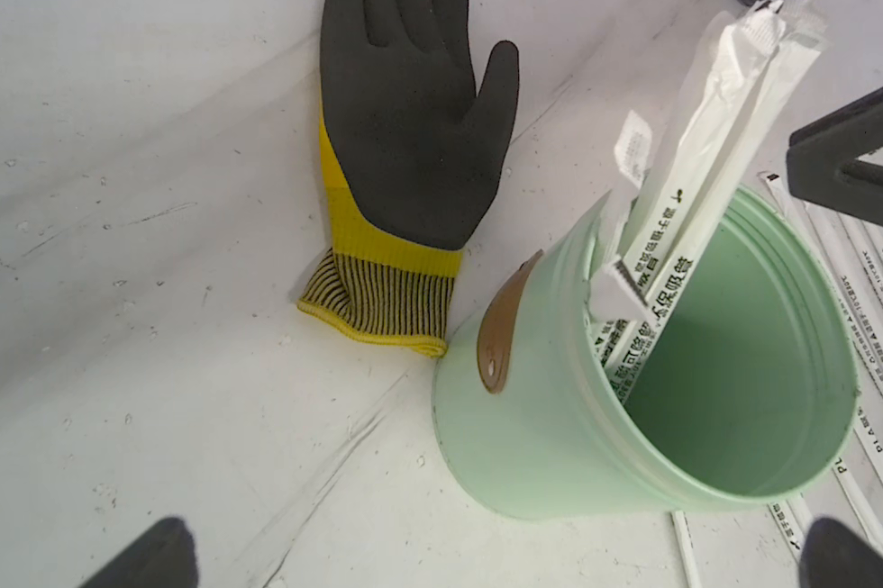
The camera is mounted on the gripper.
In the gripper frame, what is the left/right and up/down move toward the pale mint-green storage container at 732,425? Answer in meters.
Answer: 0.089 meters right; 0.089 meters down
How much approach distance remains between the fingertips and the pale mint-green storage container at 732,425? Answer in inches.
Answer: around 4.5 inches
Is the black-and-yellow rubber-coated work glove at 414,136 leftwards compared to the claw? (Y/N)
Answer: Y
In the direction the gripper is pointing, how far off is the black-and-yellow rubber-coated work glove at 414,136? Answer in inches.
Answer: around 10.2 inches
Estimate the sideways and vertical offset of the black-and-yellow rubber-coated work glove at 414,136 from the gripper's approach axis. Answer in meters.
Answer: 0.051 meters left; 0.031 meters down
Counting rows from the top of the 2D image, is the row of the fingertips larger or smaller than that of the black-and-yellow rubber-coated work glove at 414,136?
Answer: larger
